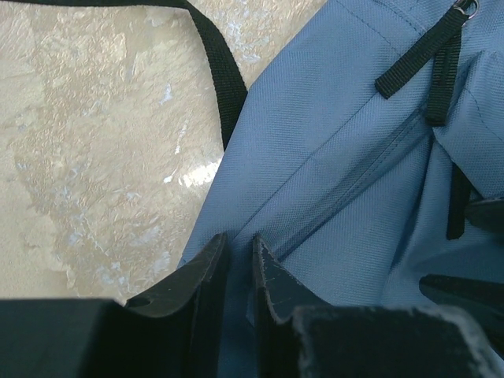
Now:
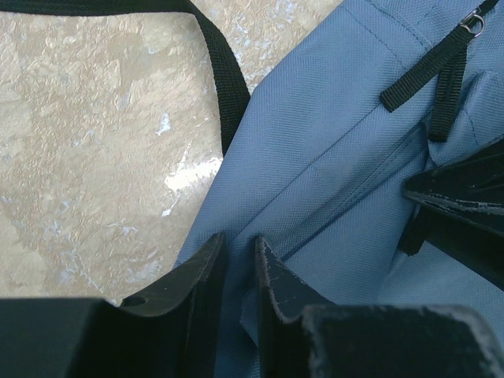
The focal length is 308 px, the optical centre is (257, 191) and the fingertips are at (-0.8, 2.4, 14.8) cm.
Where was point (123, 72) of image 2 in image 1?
[128, 44]
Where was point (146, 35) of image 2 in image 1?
[149, 8]
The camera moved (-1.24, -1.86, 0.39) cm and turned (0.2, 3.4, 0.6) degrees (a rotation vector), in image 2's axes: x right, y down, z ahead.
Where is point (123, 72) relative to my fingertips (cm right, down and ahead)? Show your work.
Match in image 1: (128, 44)
Lens distortion: small
With the camera's turn undone = (128, 44) rotated by (-0.2, -3.4, -0.6) degrees = (105, 43)
Shift in y = 43 - 72 = -29 px
Pixels from centre = 43 - 191 = -148 px
Depth = (focal length * move down - pixels from centre * move ahead) / shift = (308 * (-1.86) - (-148) * 0.39) / (-29) = (-572.88 - (-57.72)) / (-29) = -515.16 / (-29) = 17.8 cm
Right of the camera = (x - centre x) * depth / focal length = (123 - 257) * 17.8 / 308 = -7.7 cm
Down from the camera = (y - centre y) * depth / focal length = (72 - 191) * 17.8 / 308 = -6.9 cm
From the fingertips = (right, down, depth) - fingertips = (-7.7, -6.9, 17.8) - (-0.8, 2.4, 14.8) = (-6.9, -9.3, 3.0) cm
Between the fingers? no
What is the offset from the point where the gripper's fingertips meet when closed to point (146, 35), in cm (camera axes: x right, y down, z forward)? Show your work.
Match in image 1: (149, 8)
Lens distortion: small
With the camera's turn undone = (149, 8) rotated by (-0.2, -3.4, -0.6) degrees = (126, 6)
Shift in y = 6 - 35 = -29 px
Pixels from centre = 6 - 191 = -185 px
Depth = (focal length * move down - pixels from centre * move ahead) / shift = (308 * (-1.86) - (-185) * 0.39) / (-29) = (-572.88 - (-72.15)) / (-29) = -500.73 / (-29) = 17.3 cm
Right of the camera ≈ -6.3 cm
Down from the camera ≈ -8.9 cm
From the fingertips = (right, down, depth) - fingertips = (-6.3, -8.9, 17.3) - (-0.8, 2.4, 14.8) = (-5.5, -11.3, 2.5) cm
Between the fingers? no
